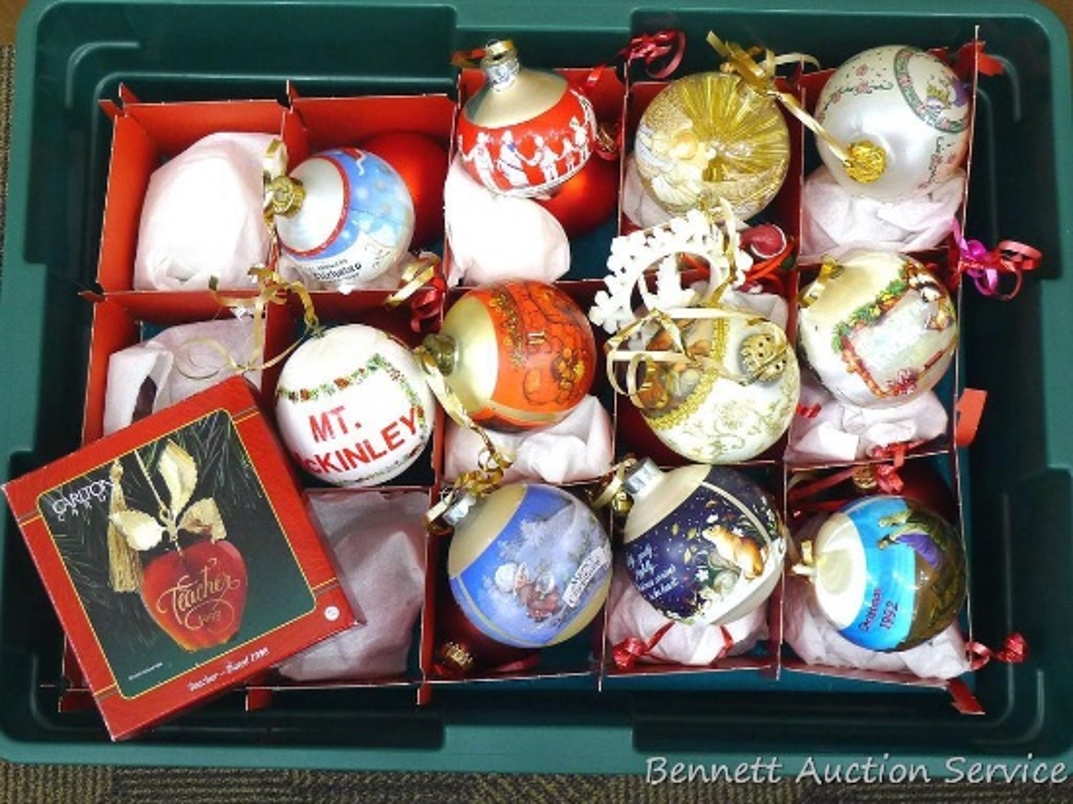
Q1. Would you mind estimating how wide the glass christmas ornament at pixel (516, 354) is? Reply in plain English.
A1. The glass christmas ornament at pixel (516, 354) has a width of 0.083 metres.

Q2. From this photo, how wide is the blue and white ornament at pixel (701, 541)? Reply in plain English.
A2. The blue and white ornament at pixel (701, 541) is roughly 0.078 metres across.

